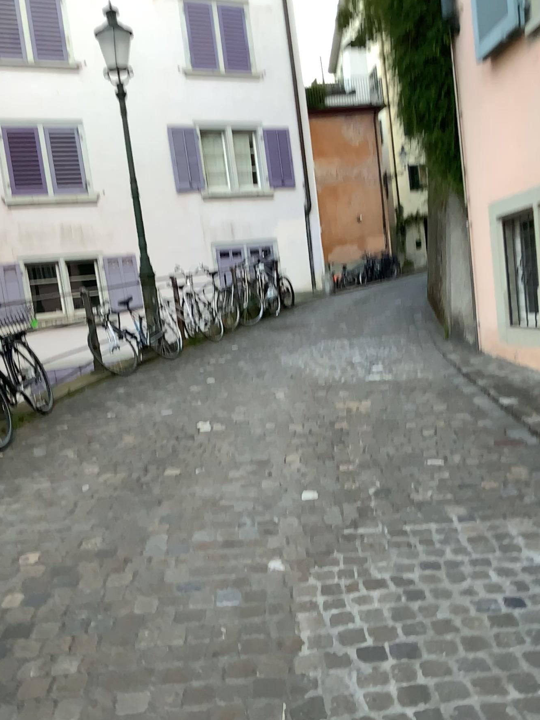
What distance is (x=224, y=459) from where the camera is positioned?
13.1 ft

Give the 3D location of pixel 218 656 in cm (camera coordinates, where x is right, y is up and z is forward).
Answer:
(-17, -95, 209)

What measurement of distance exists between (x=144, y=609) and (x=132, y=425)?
2.61 meters

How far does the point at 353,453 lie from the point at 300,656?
1.91 metres

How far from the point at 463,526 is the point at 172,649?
135 cm

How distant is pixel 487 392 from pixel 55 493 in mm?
3097

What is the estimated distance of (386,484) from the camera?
11.0ft

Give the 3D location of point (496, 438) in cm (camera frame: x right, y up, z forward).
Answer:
(136, -47, 388)

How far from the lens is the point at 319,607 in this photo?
2.31 m

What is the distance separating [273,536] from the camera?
289 cm

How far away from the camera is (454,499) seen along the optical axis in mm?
3089

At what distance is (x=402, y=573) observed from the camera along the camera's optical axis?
8.11 feet

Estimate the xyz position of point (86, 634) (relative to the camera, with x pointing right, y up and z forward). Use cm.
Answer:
(-63, -95, 225)

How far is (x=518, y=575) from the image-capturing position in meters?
2.38

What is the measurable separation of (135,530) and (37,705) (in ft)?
3.72

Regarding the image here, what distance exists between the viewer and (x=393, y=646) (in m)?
2.05

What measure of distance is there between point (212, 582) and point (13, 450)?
248 cm

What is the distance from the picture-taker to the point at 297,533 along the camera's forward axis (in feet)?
9.53
